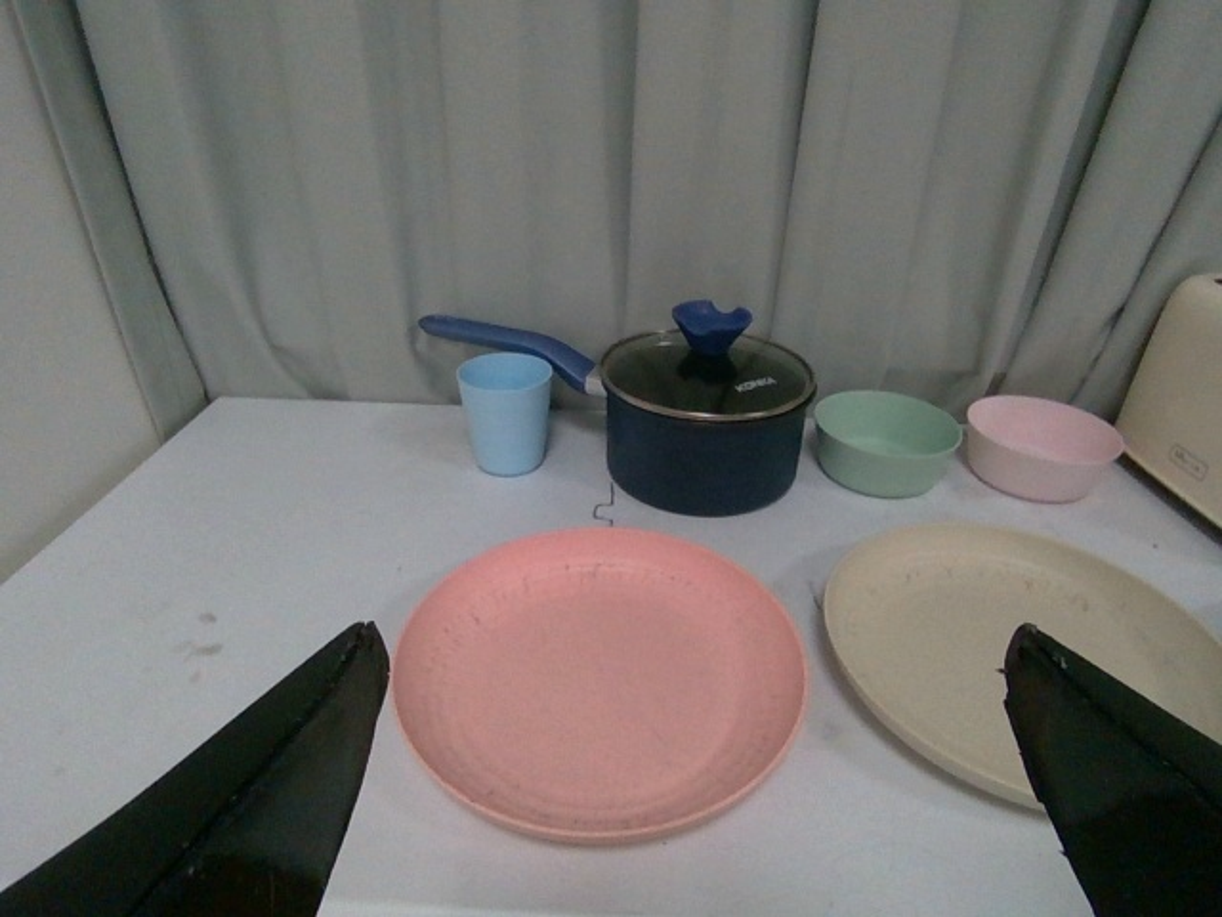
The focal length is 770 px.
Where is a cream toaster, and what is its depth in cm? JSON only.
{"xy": [1169, 421], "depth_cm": 61.4}
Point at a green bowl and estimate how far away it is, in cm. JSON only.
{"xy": [867, 428], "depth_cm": 68.4}
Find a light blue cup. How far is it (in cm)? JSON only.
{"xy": [503, 386], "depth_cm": 64.1}
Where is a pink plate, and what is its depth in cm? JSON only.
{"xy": [600, 682], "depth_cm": 43.5}
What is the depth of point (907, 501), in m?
0.61
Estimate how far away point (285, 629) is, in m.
0.48
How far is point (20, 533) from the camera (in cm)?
54.1
